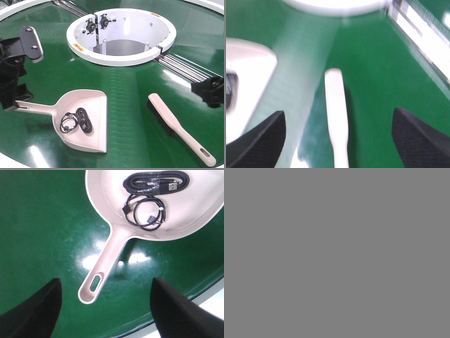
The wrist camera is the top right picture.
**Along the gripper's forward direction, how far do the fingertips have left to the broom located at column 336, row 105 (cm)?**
roughly 19.4 centimetres

